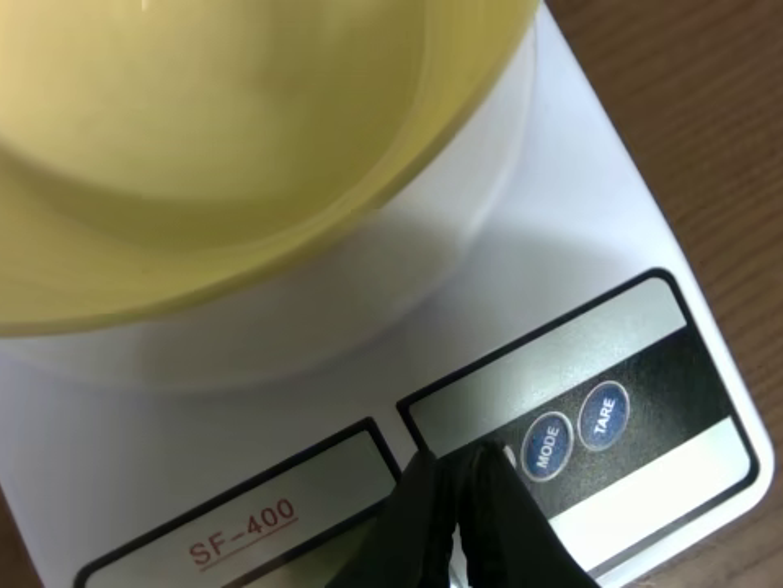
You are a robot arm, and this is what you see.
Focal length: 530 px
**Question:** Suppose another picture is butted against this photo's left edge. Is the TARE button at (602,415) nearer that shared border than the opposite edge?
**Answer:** No.

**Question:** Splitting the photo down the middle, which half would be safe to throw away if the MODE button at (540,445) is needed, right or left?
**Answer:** Left.

